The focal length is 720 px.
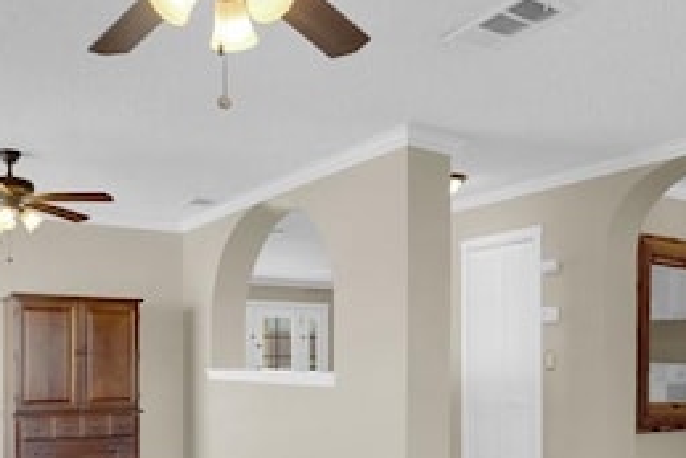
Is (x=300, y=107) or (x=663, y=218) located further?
(x=663, y=218)

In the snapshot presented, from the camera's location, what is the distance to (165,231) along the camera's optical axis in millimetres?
6659

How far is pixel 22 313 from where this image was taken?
17.3 ft

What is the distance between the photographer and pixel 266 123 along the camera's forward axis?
3.96 metres

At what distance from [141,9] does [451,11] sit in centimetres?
124

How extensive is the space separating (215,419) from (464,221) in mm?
2609

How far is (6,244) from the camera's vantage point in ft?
19.0

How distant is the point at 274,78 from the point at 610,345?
111 inches

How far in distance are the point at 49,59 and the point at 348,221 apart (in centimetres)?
207

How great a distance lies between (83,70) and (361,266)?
1961mm

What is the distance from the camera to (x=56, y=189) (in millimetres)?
5209

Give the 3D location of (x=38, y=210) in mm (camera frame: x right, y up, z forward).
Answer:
(-1927, 103, 4440)

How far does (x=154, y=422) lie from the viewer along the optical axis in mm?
6237

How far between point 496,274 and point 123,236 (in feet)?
10.6

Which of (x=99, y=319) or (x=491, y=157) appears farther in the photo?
(x=99, y=319)

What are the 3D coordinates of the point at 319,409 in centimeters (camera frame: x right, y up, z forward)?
(-17, -121, 466)

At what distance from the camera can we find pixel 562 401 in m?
4.89

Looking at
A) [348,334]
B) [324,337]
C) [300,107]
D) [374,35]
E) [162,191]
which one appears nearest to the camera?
[374,35]

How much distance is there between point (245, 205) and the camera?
565 cm

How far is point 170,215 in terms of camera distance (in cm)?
629

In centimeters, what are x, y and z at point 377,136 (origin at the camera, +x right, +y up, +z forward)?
(17, 48, 426)

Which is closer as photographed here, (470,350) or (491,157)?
(491,157)

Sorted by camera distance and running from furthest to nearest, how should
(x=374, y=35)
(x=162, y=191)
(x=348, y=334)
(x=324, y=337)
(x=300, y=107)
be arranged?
(x=324, y=337)
(x=162, y=191)
(x=348, y=334)
(x=300, y=107)
(x=374, y=35)
